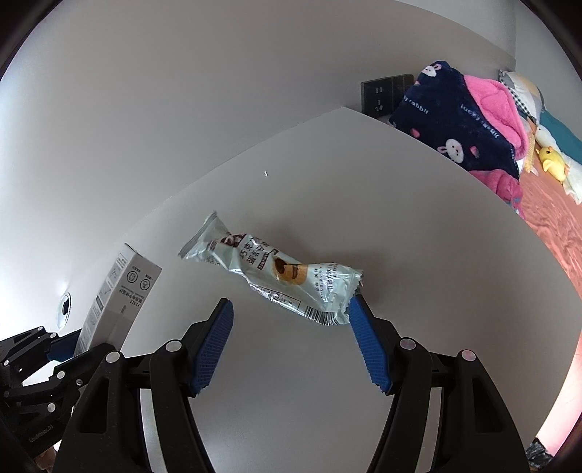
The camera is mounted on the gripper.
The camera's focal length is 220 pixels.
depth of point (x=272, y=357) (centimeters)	14.4
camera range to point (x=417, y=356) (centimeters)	6.5
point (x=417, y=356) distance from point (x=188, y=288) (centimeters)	18.5
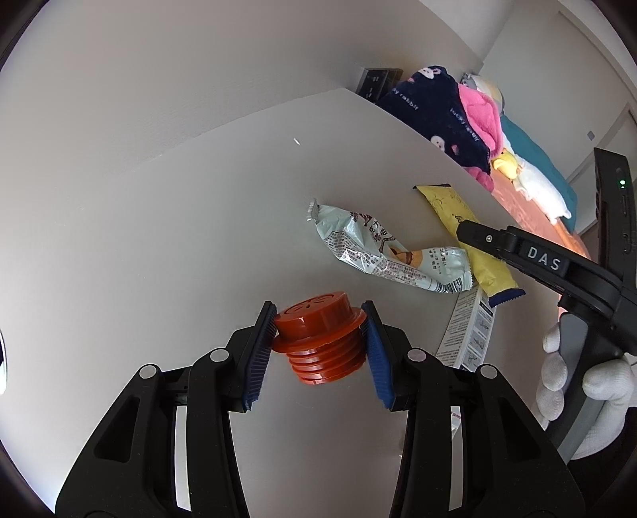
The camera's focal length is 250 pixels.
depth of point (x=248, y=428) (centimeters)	10.7
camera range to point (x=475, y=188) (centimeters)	29.0
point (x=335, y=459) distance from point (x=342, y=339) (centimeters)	9.0
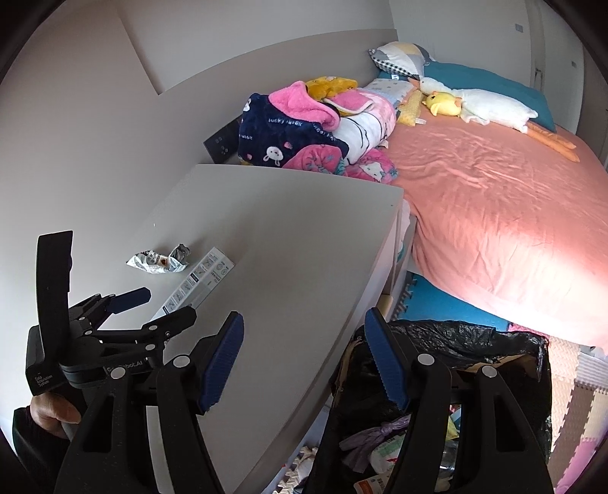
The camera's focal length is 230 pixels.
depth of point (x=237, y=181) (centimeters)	40.6
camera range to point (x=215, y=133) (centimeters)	53.0
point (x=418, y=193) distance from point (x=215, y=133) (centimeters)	61.6
